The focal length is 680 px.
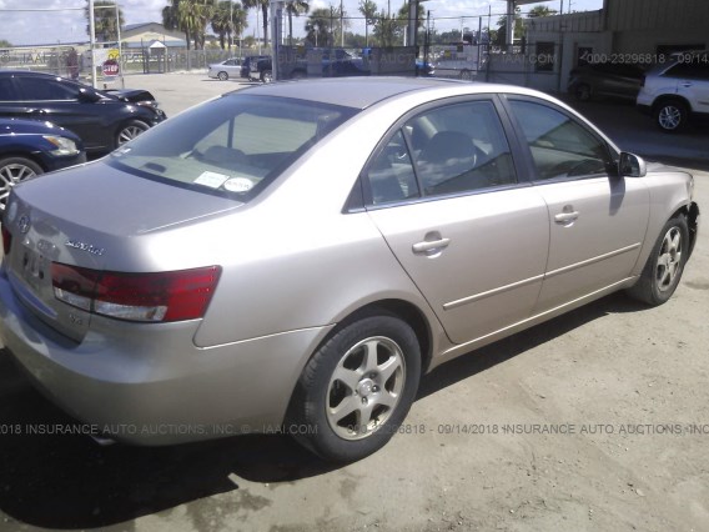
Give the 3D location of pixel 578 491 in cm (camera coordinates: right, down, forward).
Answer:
(97, 98, 296)

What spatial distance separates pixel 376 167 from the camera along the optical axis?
3013 mm

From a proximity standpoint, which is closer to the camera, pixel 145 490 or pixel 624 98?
pixel 145 490

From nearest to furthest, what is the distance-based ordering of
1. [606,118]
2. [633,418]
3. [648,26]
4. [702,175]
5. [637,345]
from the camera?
[633,418] < [637,345] < [702,175] < [606,118] < [648,26]

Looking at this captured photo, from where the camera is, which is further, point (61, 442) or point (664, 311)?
point (664, 311)

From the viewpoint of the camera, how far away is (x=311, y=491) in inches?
113

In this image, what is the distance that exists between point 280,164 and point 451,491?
1.58m

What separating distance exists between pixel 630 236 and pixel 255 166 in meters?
2.66

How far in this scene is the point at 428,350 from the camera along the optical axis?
10.9 ft

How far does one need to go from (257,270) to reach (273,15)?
24227mm

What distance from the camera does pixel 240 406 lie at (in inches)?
101

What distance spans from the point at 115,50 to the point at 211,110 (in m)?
22.4

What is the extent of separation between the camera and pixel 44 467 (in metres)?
2.93

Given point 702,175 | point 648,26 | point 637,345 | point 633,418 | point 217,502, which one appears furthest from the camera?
point 648,26

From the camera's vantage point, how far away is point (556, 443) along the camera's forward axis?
3.31 metres

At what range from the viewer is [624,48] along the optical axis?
25558mm

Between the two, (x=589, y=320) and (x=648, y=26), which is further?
(x=648, y=26)

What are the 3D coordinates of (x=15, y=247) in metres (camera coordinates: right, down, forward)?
(-1.48, -0.08, 2.93)

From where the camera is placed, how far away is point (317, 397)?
2.76 m

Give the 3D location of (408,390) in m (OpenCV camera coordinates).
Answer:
(0.26, 0.59, 3.23)

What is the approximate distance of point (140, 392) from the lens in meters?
2.34

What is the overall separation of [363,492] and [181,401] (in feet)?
3.08

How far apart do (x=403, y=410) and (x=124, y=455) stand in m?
1.31
